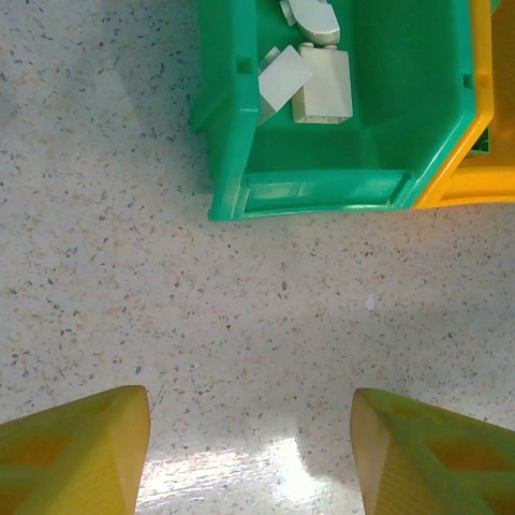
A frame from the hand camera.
(1) Test item: indicate whether the green bin at (329, 193) is located left or right of the gripper. Return JSON.
Solution: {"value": "right"}
(2) Please report the distance between the lens and the green bin at (329, 193). In centimetres, please. Return JSON.
Solution: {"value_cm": 21.6}
